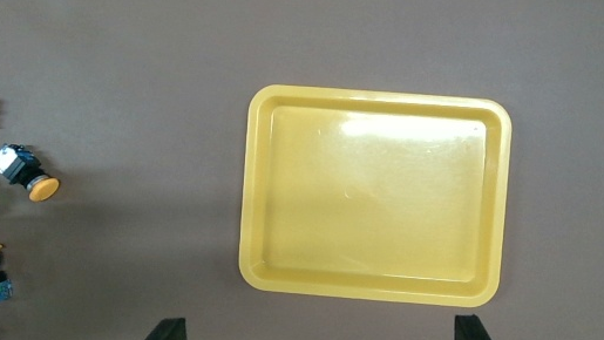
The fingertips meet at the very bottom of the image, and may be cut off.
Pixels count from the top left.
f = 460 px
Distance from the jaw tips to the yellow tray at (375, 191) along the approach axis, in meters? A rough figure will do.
0.43 meters from the fingertips.
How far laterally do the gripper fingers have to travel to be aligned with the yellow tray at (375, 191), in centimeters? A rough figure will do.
Probably 5 centimeters to the right.
